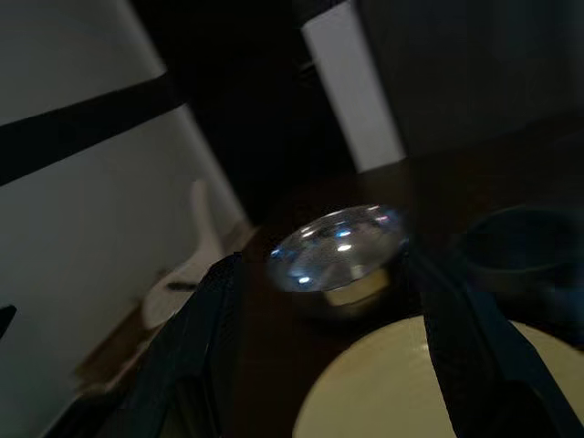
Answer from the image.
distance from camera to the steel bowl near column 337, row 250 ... 420 mm
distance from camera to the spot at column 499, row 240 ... 313 mm
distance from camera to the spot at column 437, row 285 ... 89 mm
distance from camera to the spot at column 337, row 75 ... 1070 mm
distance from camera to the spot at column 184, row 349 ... 68 mm
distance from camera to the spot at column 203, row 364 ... 65 mm
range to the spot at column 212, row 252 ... 1264 mm
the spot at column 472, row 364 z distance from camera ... 73 mm
